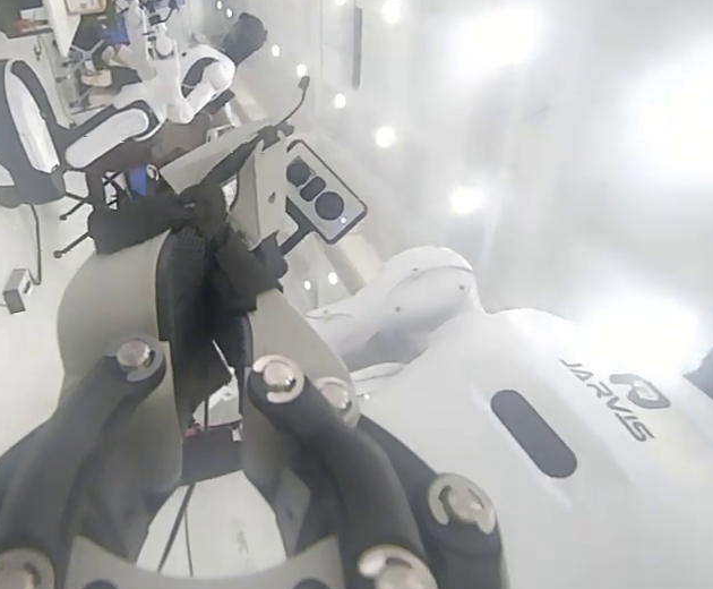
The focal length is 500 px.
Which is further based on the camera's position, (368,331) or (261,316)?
(368,331)

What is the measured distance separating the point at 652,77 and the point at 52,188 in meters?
3.579

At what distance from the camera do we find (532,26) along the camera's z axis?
158.97 inches

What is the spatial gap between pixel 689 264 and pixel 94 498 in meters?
4.270

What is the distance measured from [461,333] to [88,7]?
2.219m

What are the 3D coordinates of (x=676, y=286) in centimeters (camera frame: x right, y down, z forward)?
(193.7, -9.7, 395.7)

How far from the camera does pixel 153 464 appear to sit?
0.297ft

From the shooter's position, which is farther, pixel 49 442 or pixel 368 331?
pixel 368 331

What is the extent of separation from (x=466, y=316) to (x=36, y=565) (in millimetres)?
539

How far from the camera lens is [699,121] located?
11.444 feet

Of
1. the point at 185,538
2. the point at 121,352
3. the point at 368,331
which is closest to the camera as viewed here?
the point at 121,352

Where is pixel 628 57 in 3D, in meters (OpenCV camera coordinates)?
(1.613, -1.516, 3.623)

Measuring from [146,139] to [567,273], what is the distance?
3.501 metres

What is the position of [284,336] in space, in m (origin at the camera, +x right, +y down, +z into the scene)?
(-0.015, 0.008, 0.101)

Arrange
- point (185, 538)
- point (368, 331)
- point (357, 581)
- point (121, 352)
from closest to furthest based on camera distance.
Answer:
point (357, 581) → point (121, 352) → point (185, 538) → point (368, 331)

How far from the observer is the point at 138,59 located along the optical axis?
2.290m

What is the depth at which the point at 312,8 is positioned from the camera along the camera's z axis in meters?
6.222

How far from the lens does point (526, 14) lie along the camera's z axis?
402.7 cm

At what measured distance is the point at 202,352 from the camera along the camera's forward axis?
119 mm

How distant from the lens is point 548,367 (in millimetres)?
443

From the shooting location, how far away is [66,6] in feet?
5.793

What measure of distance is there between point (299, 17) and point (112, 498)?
729.1 cm
